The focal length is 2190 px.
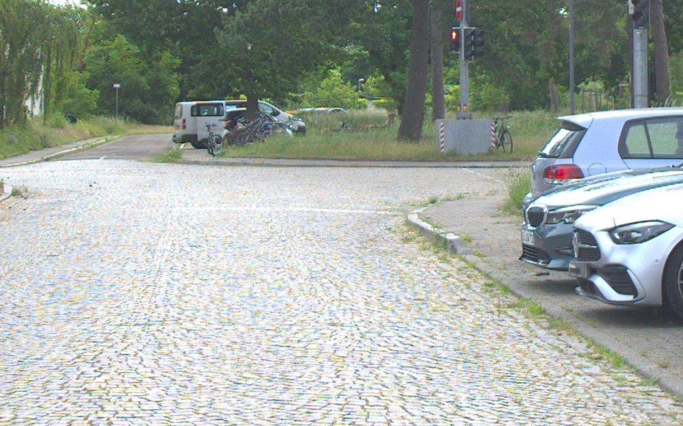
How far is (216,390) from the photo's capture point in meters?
11.6

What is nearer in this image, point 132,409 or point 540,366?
point 132,409

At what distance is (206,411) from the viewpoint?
10.8 meters

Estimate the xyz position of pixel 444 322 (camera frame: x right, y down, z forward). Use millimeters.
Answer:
(714, 763, 15315)

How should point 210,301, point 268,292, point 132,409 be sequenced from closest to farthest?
point 132,409 → point 210,301 → point 268,292

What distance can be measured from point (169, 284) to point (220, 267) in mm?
1651

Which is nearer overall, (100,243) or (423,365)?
(423,365)

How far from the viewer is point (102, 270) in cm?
1996

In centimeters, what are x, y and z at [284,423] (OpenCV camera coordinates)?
(-27, 99, 1039)

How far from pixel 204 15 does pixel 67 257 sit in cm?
5557

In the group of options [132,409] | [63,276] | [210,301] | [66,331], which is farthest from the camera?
[63,276]

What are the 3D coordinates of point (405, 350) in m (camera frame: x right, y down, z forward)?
(0.39, 0.85, 13.54)

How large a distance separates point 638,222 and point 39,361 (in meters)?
4.80

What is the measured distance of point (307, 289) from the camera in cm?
1791

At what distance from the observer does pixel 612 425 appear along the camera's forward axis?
10.6 metres

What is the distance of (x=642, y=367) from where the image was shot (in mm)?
13260

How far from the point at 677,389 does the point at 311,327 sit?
11.1ft

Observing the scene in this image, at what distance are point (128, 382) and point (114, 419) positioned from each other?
133cm

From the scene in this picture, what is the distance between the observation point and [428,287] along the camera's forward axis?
60.5 ft

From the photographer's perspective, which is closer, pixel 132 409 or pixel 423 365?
pixel 132 409

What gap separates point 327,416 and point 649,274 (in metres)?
5.04

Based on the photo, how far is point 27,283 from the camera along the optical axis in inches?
736

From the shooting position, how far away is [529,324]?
15823 millimetres
